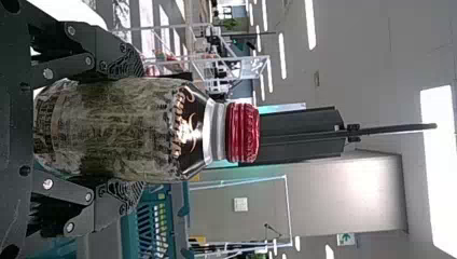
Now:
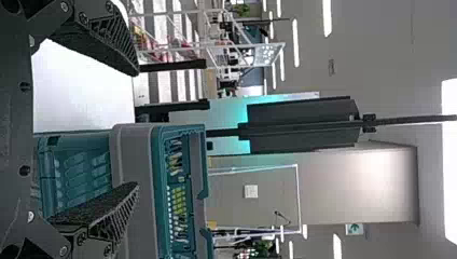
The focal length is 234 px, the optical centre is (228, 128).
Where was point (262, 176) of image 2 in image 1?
[251, 189]
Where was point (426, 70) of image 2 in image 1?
[405, 81]
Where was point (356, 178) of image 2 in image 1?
[344, 188]
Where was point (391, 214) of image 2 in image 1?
[381, 222]
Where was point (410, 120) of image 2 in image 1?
[393, 129]
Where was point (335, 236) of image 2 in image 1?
[328, 247]
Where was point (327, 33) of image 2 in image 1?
[311, 47]
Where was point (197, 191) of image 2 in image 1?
[178, 208]
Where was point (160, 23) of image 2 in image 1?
[147, 36]
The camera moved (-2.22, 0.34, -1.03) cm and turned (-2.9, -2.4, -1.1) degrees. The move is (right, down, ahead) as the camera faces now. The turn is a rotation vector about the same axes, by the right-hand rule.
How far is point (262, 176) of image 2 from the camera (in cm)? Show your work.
In image 1: (251, 189)
Lens distortion: small
Corrected for the turn = (251, 189) rotated by (2.9, 2.4, 1.1) degrees = (260, 177)
Disparity in x = 260 − 262 = -2 px, too small to triangulate
Estimated depth ≈ 227.0 cm
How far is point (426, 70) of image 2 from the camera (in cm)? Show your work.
In image 1: (405, 81)
Lens distortion: small
Corrected for the turn = (405, 81) rotated by (2.9, 2.4, 1.1) degrees = (424, 70)
Disparity in x = 424 − 426 = -2 px, too small to triangulate
Estimated depth ≈ 203.2 cm
